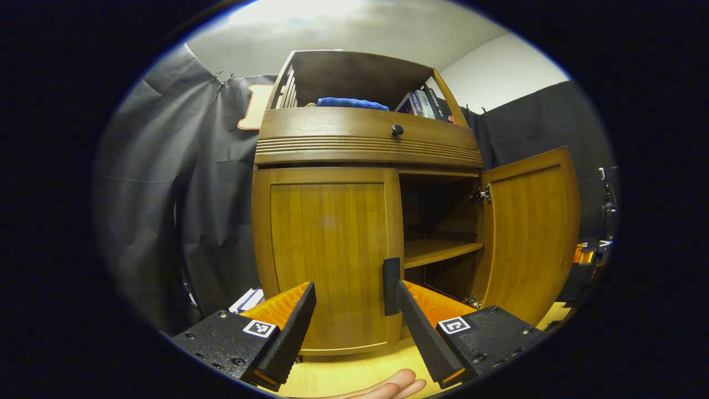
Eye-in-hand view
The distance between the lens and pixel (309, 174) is 11 inches.
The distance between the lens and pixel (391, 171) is 13 inches.
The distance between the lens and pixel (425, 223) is 25 inches.
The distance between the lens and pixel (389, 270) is 11 inches.
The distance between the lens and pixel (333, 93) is 25 inches.
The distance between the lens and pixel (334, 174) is 12 inches.
